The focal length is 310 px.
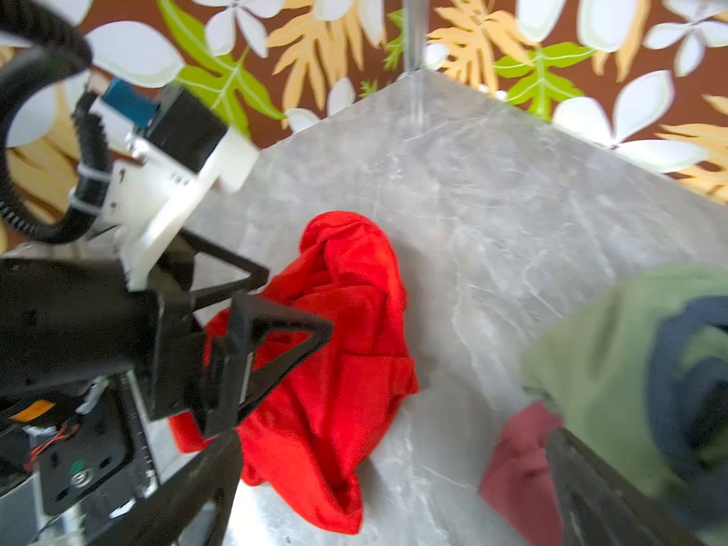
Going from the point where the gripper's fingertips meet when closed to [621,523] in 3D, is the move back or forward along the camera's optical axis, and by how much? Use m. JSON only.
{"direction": "back", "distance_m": 0.034}

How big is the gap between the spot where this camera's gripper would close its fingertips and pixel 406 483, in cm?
21.5

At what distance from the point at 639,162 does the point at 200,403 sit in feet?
2.158

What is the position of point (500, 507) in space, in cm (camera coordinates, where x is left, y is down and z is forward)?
(-10.4, 16.7, 22.5)

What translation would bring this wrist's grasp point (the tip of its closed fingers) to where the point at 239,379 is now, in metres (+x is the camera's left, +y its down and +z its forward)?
(0.068, -0.001, 0.062)

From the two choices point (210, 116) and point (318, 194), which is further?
point (318, 194)

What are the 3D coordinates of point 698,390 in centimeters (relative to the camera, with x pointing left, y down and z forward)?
(-17.5, 5.8, 14.4)

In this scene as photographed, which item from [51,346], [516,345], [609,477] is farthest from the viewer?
[516,345]

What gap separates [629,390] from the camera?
0.149 metres

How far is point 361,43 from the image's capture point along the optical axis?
0.644 m

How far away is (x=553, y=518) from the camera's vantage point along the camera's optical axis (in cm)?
20.2

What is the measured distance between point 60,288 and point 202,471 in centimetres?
12.3

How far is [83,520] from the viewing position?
0.292 metres

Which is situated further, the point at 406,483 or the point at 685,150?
the point at 685,150

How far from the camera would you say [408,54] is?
718 mm

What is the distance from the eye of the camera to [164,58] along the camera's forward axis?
47.7 cm

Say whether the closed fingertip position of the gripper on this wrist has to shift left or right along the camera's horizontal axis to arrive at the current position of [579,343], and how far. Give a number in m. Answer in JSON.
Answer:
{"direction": "right", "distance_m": 0.131}

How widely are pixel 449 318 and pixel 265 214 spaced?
1.024 feet

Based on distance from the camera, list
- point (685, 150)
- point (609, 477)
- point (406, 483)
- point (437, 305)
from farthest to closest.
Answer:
point (685, 150), point (437, 305), point (406, 483), point (609, 477)

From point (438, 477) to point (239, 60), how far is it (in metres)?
0.632

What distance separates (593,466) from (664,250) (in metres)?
0.436

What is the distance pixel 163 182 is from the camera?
164mm

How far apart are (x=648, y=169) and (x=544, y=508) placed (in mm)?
527

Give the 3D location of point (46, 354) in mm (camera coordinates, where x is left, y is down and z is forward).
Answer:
(131, 32, 141)

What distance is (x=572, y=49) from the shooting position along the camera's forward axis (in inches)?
18.32

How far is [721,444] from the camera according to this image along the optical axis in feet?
0.445

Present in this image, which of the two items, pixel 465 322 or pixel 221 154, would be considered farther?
pixel 465 322
